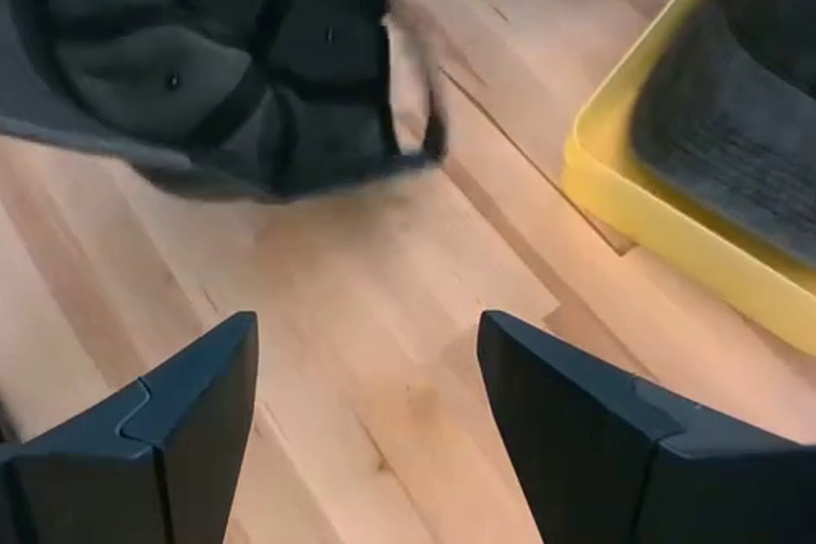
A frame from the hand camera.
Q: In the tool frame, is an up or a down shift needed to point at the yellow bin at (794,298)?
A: down
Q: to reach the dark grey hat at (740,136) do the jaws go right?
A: yes
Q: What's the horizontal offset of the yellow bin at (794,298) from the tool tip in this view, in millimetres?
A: right: 218 mm
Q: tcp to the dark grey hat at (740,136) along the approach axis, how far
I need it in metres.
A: 0.182 m
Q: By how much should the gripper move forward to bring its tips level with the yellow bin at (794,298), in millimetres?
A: 138 mm
